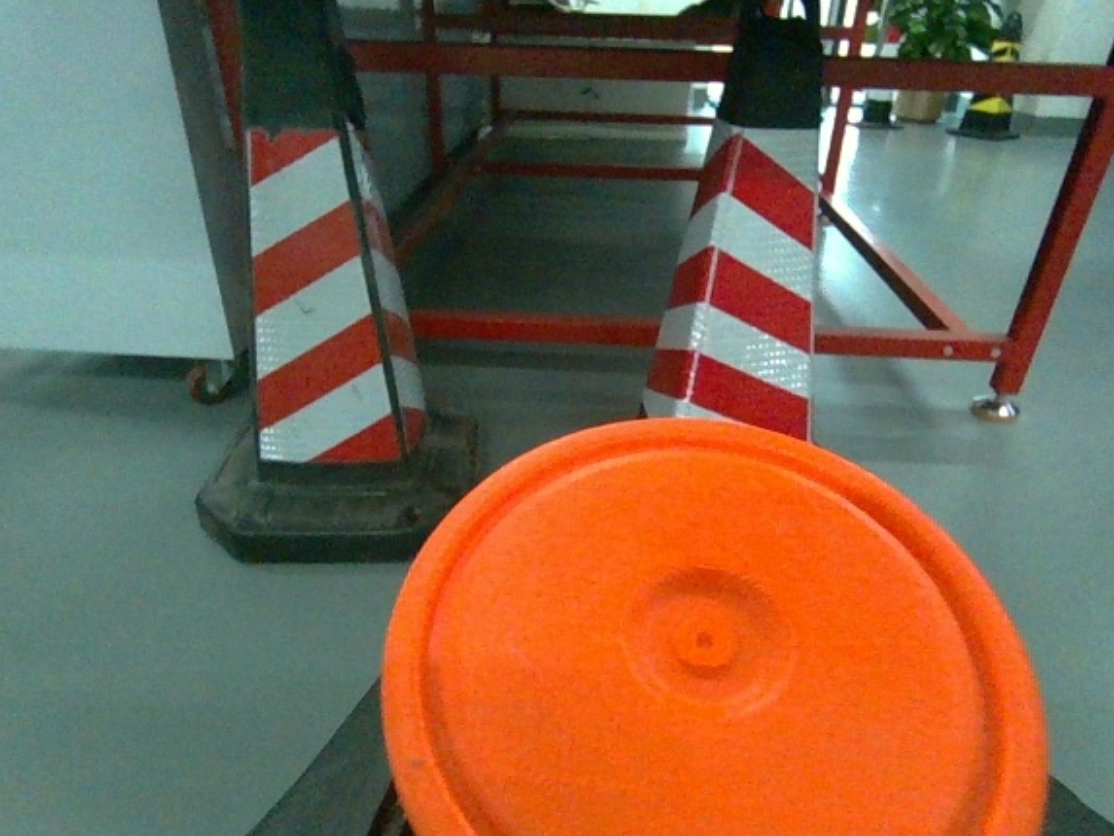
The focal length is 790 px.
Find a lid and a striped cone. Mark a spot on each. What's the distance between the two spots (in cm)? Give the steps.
Lid: pixel (698, 673), depth ~ 6.3 cm
Striped cone: pixel (731, 358), depth ~ 98.7 cm
Gap across the image ~ 23.7 cm
Depth gap = 98.7 - 6.3 = 92.4 cm
Total distance = sqrt(gap across the image**2 + depth gap**2) = sqrt(23.7**2 + 92.4**2) = 95.4 cm
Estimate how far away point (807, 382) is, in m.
1.02
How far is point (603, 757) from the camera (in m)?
0.06
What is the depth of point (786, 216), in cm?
92.5
